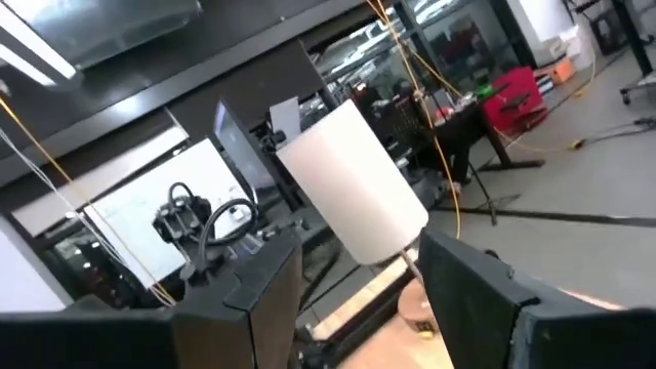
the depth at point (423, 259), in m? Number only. 0.10
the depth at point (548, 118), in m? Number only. 3.59
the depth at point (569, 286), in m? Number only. 1.55
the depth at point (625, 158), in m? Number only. 2.20
